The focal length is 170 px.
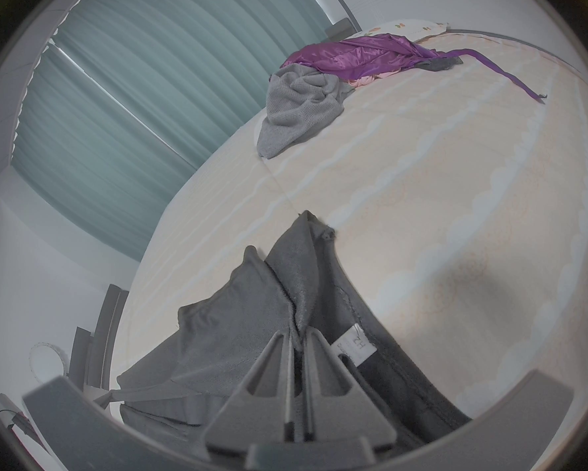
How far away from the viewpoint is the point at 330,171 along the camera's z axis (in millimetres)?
183

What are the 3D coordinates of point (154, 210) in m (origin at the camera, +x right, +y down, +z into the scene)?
(-1.524, -0.288, 1.544)

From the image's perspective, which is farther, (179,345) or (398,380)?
(179,345)

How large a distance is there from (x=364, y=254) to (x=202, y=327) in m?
0.169

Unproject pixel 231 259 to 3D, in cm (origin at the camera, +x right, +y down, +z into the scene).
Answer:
(-7.8, 2.9, 20.5)

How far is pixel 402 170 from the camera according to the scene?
0.129 m

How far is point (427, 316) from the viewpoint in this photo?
0.237ft

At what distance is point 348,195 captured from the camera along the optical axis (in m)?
0.150

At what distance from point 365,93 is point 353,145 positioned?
0.188 meters

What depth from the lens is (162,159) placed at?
1252 millimetres

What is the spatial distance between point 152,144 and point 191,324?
1745mm

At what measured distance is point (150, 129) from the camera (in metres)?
1.052

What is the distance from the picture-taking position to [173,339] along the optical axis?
0.171 metres

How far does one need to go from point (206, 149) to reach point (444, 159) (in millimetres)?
1635

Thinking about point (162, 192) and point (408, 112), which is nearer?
point (408, 112)

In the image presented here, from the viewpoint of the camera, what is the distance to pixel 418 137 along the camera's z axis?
0.444 ft

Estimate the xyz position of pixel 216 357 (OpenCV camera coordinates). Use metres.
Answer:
(-0.067, 0.105, 0.120)

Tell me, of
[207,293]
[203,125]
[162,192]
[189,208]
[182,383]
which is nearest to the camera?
[182,383]

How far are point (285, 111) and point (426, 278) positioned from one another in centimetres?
30.0

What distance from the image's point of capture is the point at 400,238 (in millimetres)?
104

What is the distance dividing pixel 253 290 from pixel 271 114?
29.2 centimetres

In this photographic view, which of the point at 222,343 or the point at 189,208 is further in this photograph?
the point at 189,208

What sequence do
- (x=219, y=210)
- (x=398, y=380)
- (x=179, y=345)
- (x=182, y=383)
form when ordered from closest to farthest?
1. (x=398, y=380)
2. (x=182, y=383)
3. (x=179, y=345)
4. (x=219, y=210)
